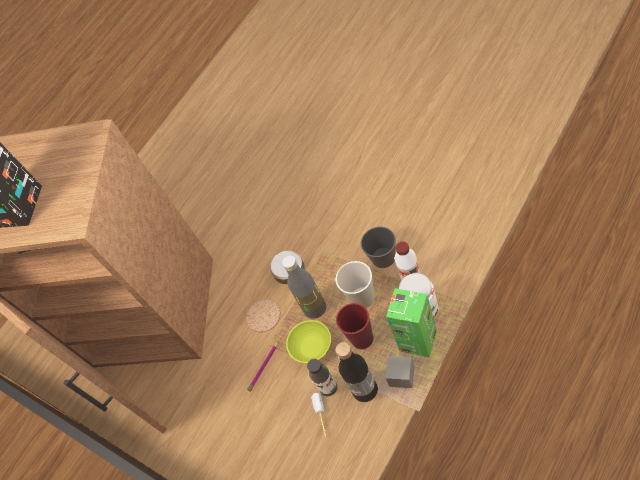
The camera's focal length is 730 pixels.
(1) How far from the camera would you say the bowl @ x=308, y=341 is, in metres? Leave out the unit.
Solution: 1.77
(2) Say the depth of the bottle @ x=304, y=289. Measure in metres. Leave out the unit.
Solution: 1.68
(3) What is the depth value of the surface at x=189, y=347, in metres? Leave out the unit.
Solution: 1.76
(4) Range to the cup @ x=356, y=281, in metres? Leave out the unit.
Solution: 1.79
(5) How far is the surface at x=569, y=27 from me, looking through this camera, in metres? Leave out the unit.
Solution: 2.09
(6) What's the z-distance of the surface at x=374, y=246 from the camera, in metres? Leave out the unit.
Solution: 1.84
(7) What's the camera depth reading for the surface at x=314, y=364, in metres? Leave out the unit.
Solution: 1.59
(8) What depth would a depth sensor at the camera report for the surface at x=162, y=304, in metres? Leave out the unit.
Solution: 1.64
